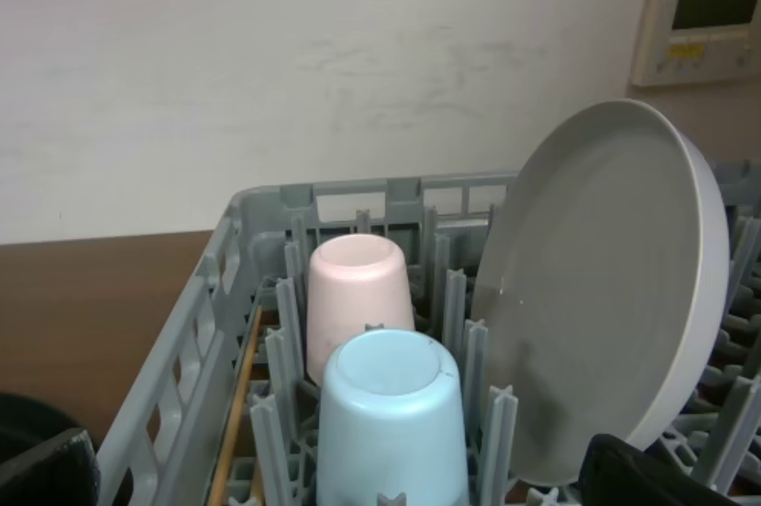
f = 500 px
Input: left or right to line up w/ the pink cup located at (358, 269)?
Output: right
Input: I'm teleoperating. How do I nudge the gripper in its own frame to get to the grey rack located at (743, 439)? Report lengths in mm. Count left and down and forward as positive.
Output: -196, 98, 111
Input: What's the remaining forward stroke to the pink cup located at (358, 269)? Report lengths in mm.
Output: 189
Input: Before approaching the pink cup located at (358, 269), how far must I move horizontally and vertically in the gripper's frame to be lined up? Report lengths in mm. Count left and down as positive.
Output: -14, 44
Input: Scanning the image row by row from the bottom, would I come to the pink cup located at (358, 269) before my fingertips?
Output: Nope.
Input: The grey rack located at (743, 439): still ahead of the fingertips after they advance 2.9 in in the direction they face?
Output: Yep.
